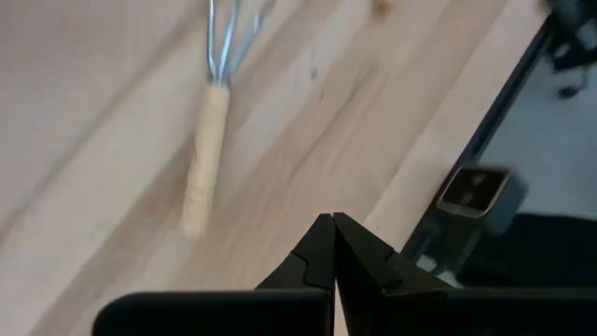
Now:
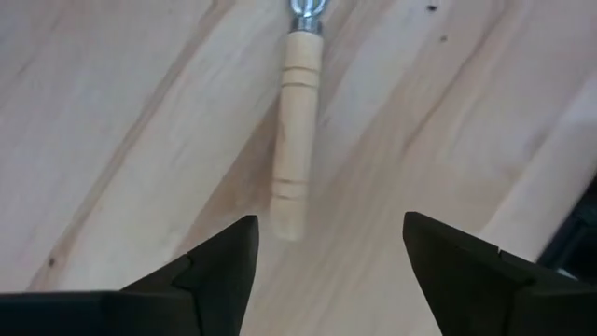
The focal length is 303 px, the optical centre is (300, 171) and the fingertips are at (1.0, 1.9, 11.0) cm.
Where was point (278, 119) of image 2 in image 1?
[193, 147]
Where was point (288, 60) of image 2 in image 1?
[203, 106]
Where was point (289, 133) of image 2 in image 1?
[200, 157]
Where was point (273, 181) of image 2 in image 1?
[186, 190]
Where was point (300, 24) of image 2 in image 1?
[214, 82]
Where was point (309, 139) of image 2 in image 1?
[215, 162]
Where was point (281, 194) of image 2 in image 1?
[191, 200]
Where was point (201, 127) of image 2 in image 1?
[130, 150]
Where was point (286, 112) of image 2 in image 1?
[199, 143]
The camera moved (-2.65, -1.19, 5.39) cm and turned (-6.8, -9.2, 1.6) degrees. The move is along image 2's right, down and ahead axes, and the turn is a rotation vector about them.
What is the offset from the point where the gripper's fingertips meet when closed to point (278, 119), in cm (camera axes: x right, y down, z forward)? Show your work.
Same point in image 1: (193, 147)
Lens distortion: small
Without the rotation = (193, 147) rotated by (6.8, 9.2, -1.6) degrees = (243, 114)
Disparity in x = 243 - 278 = -35 px
Pixels from centre = 243 - 300 = -57 px
Depth = (focal length * move right - pixels from centre * move ahead) / disparity = (303 * (-2.65) - (-57) * 5.39) / (-35) = (-802.95 - (-307.23)) / (-35) = -495.72 / (-35) = 14.2 cm
Right of the camera = (x - centre x) * depth / focal length = (278 - 300) * 14.2 / 303 = -1.0 cm
Down from the camera = (y - centre y) * depth / focal length = (119 - 171) * 14.2 / 303 = -2.4 cm
From the fingertips = (right, down, depth) - fingertips = (-1.0, -2.4, 14.2) - (1.0, 1.9, 11.0) = (-2.0, -4.3, 3.2) cm
Between the fingers? no
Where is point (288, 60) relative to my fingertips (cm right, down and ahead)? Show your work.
Same point in image 1: (203, 106)
Lens distortion: small
Without the rotation = (203, 106) rotated by (6.8, 9.2, -1.6) degrees = (250, 73)
Disparity in x = 250 - 288 = -38 px
Pixels from centre = 250 - 300 = -50 px
Depth = (focal length * move right - pixels from centre * move ahead) / disparity = (303 * (-2.65) - (-50) * 5.39) / (-38) = (-802.95 - (-269.5)) / (-38) = -533.45 / (-38) = 14.0 cm
Right of the camera = (x - centre x) * depth / focal length = (288 - 300) * 14.0 / 303 = -0.6 cm
Down from the camera = (y - centre y) * depth / focal length = (60 - 171) * 14.0 / 303 = -5.1 cm
From the fingertips = (right, down, depth) - fingertips = (-0.6, -5.1, 14.0) - (1.0, 1.9, 11.0) = (-1.6, -7.0, 3.0) cm
Between the fingers? no
